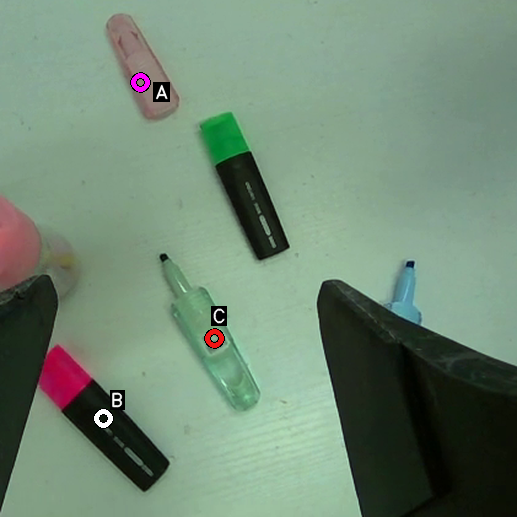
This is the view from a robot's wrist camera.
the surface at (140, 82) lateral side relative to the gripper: Left
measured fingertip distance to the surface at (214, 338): 0.171 meters
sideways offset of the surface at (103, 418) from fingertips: Left 0.056 meters
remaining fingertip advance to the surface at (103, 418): 0.018 meters
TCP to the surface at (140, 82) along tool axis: 0.218 meters
